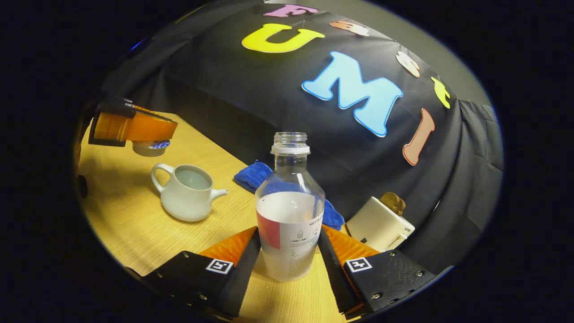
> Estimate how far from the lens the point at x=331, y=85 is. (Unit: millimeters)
409
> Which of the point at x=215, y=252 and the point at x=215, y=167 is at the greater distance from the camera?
point at x=215, y=167
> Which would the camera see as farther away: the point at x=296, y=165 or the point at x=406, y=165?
point at x=406, y=165
